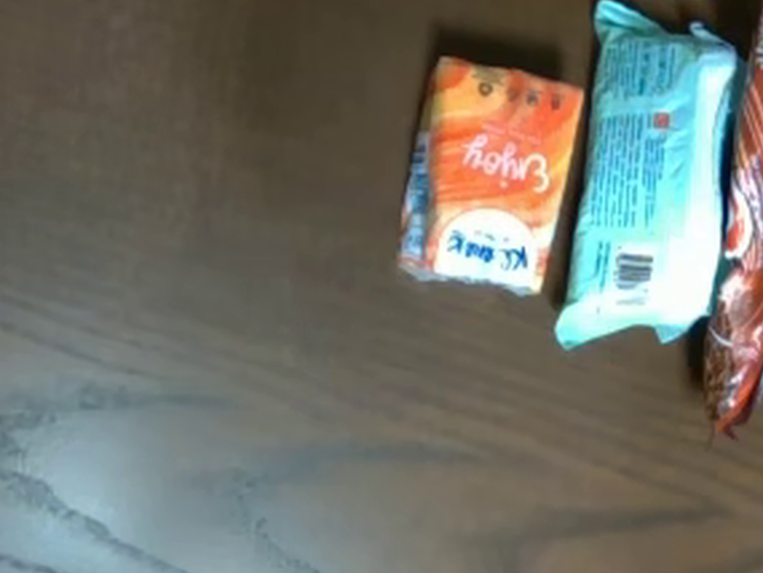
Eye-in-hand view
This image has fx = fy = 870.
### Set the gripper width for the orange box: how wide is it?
5cm

